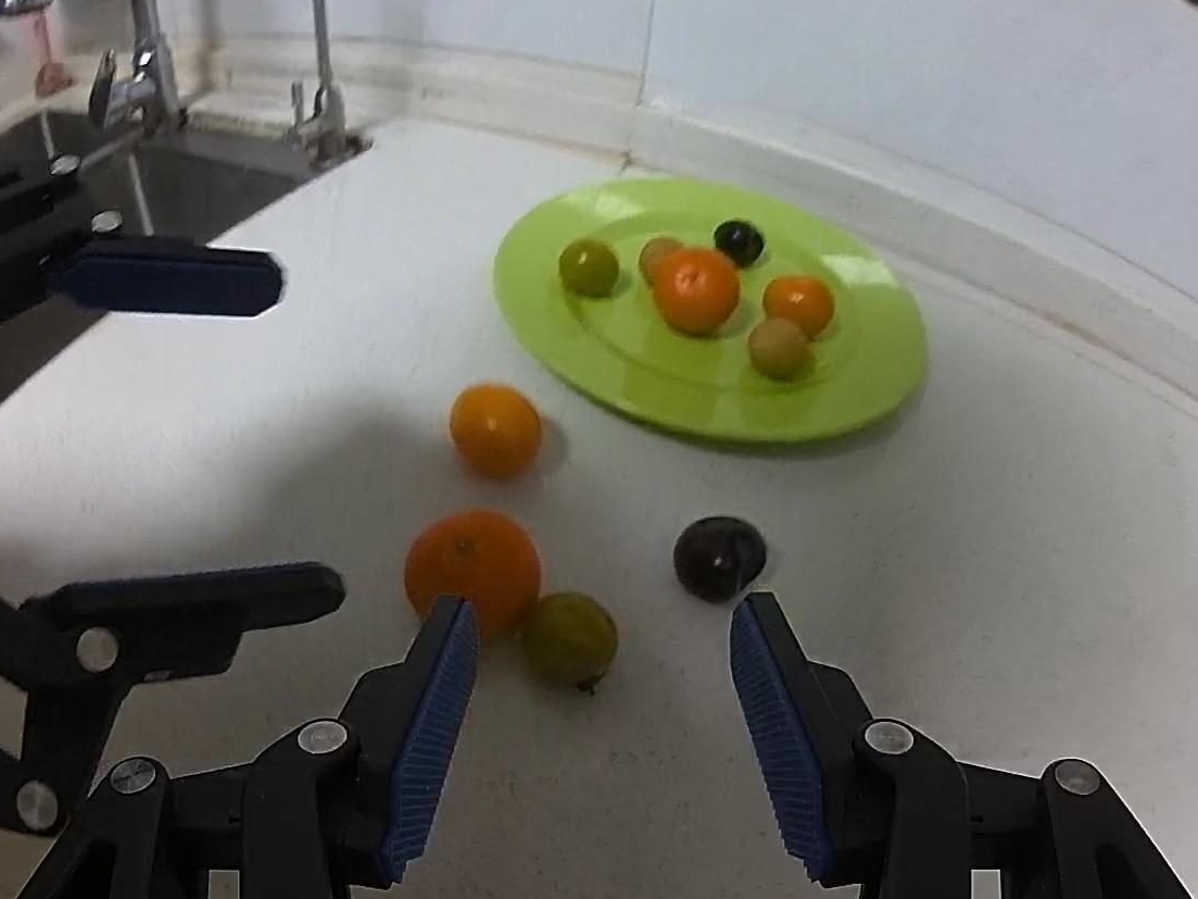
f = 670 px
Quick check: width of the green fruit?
0.029 meters
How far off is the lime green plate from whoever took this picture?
0.297 meters
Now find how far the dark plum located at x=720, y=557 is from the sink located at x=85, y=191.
0.211 meters
